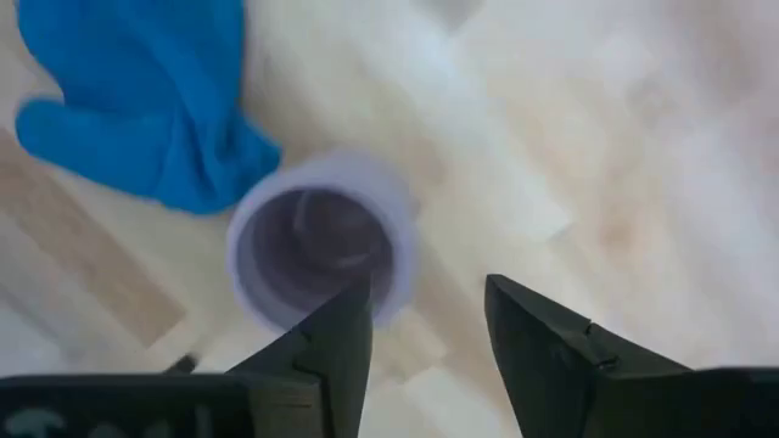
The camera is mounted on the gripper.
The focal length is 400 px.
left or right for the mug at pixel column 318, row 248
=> left
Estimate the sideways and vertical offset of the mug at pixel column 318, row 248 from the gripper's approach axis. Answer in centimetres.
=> left 5.7; down 5.0
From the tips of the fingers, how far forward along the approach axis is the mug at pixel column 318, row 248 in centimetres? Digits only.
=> 13.4
